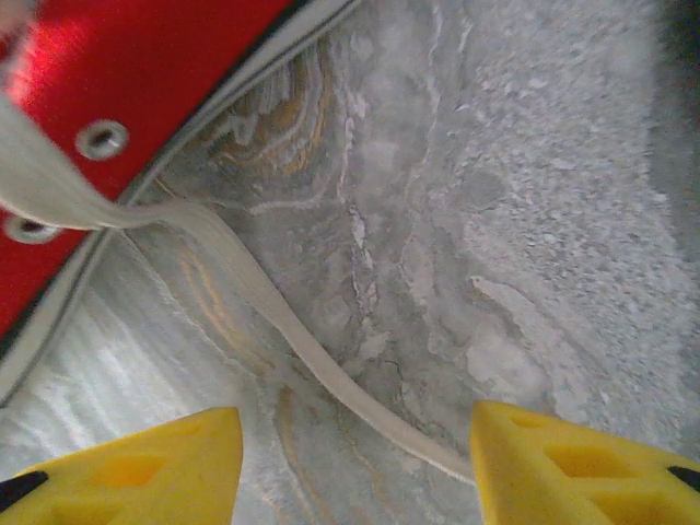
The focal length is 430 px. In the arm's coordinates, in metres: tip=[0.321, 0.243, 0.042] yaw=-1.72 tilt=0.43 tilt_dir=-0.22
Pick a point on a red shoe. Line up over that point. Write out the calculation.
Red shoe: at (123, 79)
Going straight down, the gripper lands at: (352, 388)
Offset right in the image ~ -0.037 m
Offset up in the image ~ 0.066 m
Image right, in the arm's axes = (cos(yaw), sin(yaw)) = (cos(-1.72), sin(-1.72)) = (-0.149, -0.989)
Image up, in the arm's axes = (-sin(yaw), cos(yaw)) = (0.989, -0.149)
Move = offset right * image right + offset up * image up = -0.037 * (-0.149, -0.989) + 0.066 * (0.989, -0.149) = (0.071, 0.027) m
New position = tip + move = (0.321, 0.243) + (0.071, 0.027) = (0.392, 0.270) m
Distance to move = sqrt(0.071**2 + 0.027**2) = 0.076 m
Lined up before the move (within 0.02 m)? 0.076 >= 0.02, so no
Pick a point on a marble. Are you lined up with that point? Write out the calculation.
Marble: at (433, 179)
Going straight down, the gripper lands at: (352, 388)
Offset right in the image ~ 0.023 m
Offset up in the image ~ 0.057 m
Image right, in the arm's axes = (cos(yaw), sin(yaw)) = (cos(-1.72), sin(-1.72)) = (-0.149, -0.989)
Image up, in the arm's axes = (-sin(yaw), cos(yaw)) = (0.989, -0.149)
Move = offset right * image right + offset up * image up = 0.023 * (-0.149, -0.989) + 0.057 * (0.989, -0.149) = (0.053, -0.031) m
New position = tip + move = (0.321, 0.243) + (0.053, -0.031) = (0.374, 0.212) m
Distance to move = sqrt(0.053**2 + (-0.031)**2) = 0.061 m
Lined up (within 0.02 m)? 0.061 >= 0.02, so no
